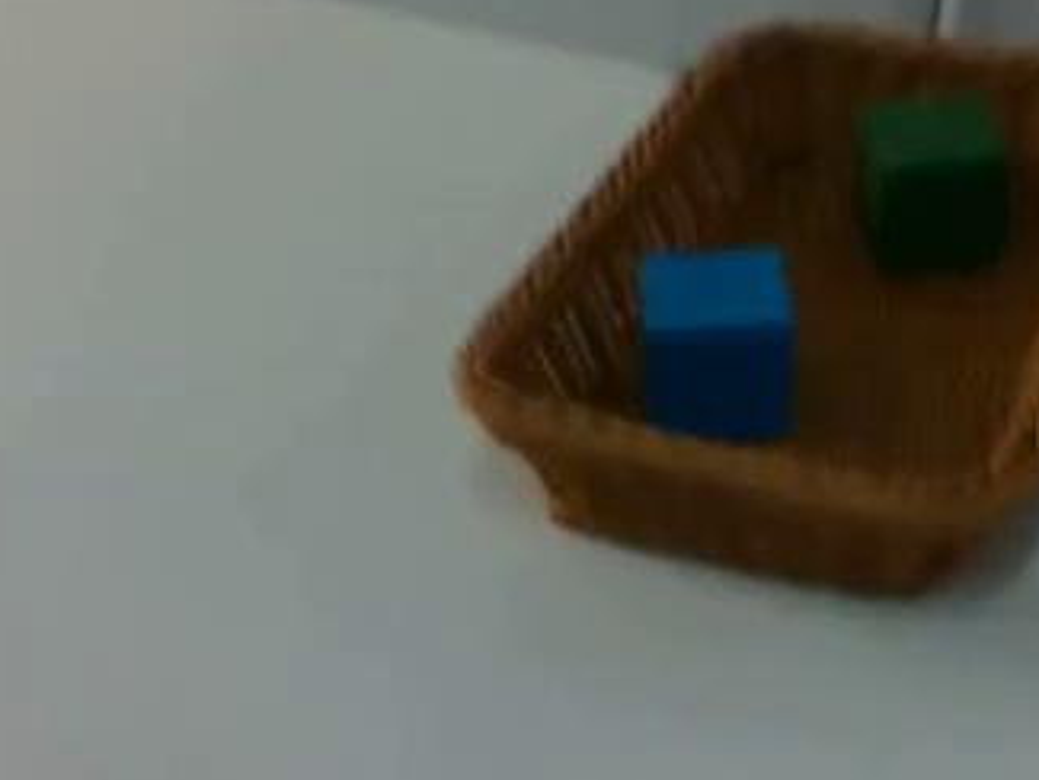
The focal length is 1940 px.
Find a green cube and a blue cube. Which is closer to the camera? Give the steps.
Green cube: at (938, 161), depth ≈ 73.0 cm
Blue cube: at (717, 305), depth ≈ 66.3 cm
Comparison: 66.3 < 73.0
Answer: blue cube
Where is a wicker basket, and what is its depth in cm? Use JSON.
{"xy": [944, 385], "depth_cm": 70.4}
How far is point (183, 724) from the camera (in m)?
0.615
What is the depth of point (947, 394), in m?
0.699
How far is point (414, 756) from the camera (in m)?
0.597
